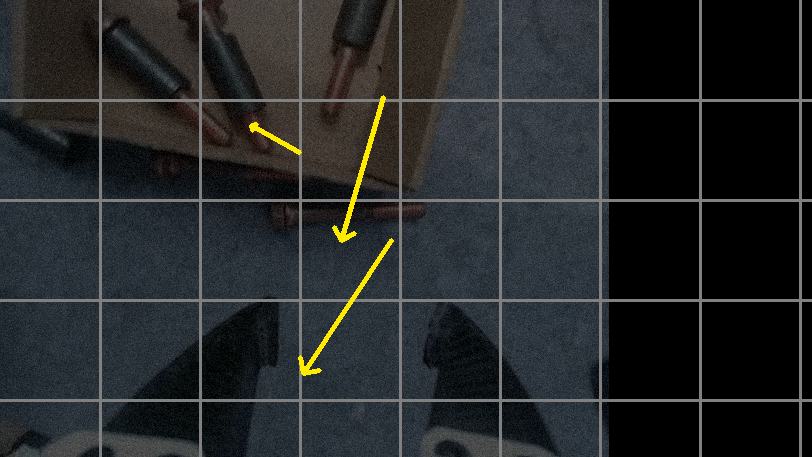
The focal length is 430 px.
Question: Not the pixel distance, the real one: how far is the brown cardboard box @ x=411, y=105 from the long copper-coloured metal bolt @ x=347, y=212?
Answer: approx. 61 mm

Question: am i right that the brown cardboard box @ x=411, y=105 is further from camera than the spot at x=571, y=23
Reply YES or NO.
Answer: NO

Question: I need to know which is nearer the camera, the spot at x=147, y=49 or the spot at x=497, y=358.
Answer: the spot at x=497, y=358

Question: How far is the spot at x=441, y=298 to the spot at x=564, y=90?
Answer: approx. 115 mm

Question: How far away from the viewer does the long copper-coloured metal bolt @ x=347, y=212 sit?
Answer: approx. 205 mm

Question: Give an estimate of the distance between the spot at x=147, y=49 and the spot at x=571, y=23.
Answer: approx. 187 mm

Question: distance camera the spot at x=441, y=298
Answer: approx. 223 mm

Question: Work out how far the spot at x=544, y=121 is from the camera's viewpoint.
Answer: approx. 203 mm

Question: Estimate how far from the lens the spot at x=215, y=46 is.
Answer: approx. 181 mm

